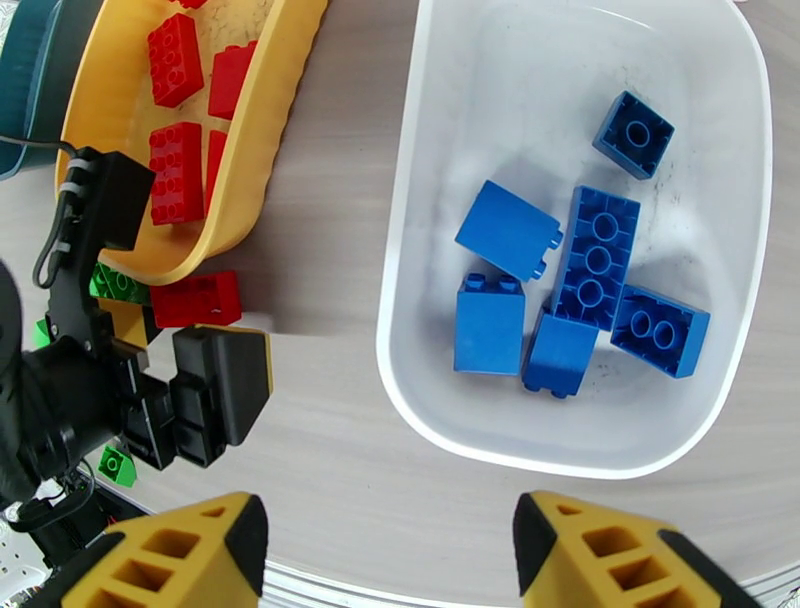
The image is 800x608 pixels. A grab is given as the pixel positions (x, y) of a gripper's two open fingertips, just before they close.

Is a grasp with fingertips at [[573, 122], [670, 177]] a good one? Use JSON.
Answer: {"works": true}

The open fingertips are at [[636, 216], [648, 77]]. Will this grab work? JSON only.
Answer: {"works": false, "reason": "blocked"}

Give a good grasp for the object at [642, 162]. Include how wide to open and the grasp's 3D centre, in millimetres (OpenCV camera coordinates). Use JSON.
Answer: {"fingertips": [[583, 106], [669, 168]], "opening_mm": 55, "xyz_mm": [116, -86, 173]}

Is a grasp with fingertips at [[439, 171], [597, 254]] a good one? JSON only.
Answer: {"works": false, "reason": "blocked"}

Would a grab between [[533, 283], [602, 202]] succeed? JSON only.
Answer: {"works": false, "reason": "blocked"}

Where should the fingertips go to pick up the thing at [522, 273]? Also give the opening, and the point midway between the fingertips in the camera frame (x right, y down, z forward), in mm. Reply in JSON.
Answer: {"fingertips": [[484, 278], [536, 183]], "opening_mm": 54, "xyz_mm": [55, -38, 198]}

